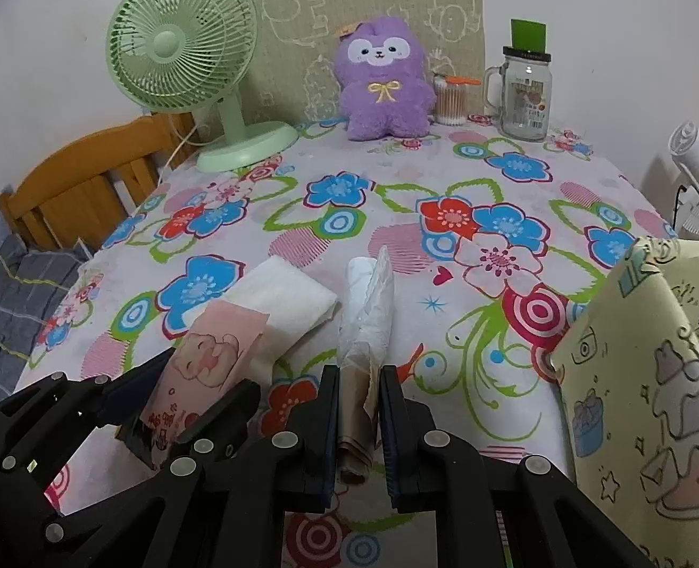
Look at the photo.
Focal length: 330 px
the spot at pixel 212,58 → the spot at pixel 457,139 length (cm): 33.9
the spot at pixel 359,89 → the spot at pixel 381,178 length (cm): 16.8
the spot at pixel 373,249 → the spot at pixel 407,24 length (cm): 43.9
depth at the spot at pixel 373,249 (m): 0.254
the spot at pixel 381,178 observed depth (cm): 34.1
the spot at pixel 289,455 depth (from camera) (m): 0.071
